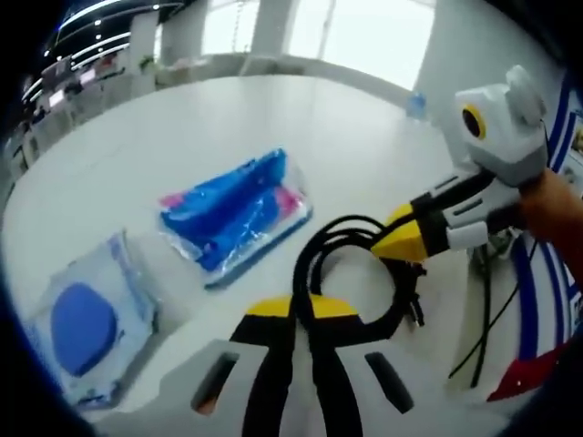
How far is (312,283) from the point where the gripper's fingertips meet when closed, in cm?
2.0

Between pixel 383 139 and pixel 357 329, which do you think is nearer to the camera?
pixel 357 329

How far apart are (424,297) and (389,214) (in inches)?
4.45

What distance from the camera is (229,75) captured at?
1750mm

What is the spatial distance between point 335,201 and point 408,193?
0.470ft

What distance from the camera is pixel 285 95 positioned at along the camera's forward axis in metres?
0.591

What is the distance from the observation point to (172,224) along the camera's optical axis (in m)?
0.123

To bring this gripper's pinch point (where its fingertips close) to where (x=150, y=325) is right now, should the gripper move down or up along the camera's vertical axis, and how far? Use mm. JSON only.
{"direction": "down", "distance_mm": 24}

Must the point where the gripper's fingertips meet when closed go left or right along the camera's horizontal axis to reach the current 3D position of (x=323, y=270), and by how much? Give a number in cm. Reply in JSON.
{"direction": "right", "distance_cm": 2.3}

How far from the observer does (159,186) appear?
189 millimetres

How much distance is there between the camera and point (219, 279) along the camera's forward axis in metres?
0.130

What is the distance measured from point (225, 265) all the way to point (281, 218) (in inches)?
2.71

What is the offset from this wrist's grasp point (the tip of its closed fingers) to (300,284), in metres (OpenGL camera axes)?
(0.003, -0.001, -0.009)

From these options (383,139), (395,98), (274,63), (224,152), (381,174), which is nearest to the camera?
(224,152)

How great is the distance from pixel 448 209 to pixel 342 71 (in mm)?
2268

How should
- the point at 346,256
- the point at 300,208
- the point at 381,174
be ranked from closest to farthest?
the point at 346,256 < the point at 300,208 < the point at 381,174

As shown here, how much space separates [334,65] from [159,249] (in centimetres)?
237.3

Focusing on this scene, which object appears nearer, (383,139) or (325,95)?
(383,139)

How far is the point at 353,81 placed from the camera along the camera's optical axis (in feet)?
5.531

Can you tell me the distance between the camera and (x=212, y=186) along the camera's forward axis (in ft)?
0.618

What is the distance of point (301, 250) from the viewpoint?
16.6 cm

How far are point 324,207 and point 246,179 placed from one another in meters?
0.092

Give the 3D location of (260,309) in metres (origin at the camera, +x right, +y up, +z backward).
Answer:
(-0.020, -0.048, -0.087)

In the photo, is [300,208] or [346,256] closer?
[346,256]

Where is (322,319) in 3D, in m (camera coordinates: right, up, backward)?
(0.011, -0.048, -0.078)

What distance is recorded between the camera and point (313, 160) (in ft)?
0.922

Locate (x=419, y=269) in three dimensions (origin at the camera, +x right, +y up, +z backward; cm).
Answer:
(11.6, -5.3, -15.5)
